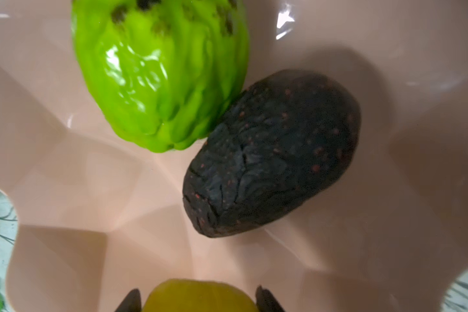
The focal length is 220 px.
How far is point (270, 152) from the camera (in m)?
0.080
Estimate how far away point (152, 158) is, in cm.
14.7
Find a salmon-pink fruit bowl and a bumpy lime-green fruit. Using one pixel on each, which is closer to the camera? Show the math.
Salmon-pink fruit bowl: at (358, 262), depth ≈ 10.3 cm
Bumpy lime-green fruit: at (161, 42), depth ≈ 6.6 cm
Compare the depths: 6.6 < 10.3
Answer: bumpy lime-green fruit
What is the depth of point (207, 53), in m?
0.071
